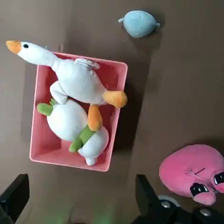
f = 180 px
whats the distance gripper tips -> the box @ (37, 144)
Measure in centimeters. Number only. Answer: 44.0
